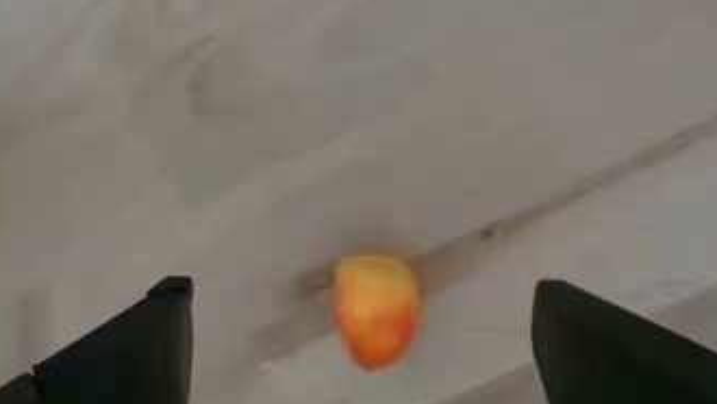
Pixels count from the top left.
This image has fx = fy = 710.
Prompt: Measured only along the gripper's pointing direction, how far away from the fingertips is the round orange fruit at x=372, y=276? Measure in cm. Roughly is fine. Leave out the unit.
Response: 10

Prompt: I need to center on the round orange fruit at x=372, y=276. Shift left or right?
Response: right

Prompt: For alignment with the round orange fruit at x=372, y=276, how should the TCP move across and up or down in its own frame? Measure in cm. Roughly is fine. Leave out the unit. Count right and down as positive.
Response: [1, 5]

